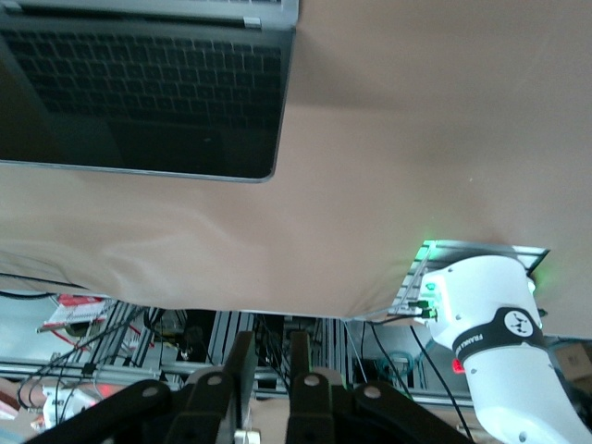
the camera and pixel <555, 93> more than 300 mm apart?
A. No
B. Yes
B. Yes

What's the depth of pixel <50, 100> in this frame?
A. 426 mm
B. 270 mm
B. 270 mm

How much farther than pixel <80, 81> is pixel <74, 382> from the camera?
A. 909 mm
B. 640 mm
A. 909 mm

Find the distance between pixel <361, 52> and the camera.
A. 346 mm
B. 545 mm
A. 346 mm

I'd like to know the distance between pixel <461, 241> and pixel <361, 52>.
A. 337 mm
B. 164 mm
A. 337 mm

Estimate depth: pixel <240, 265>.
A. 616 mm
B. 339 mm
A. 616 mm

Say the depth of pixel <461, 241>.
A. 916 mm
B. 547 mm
B. 547 mm

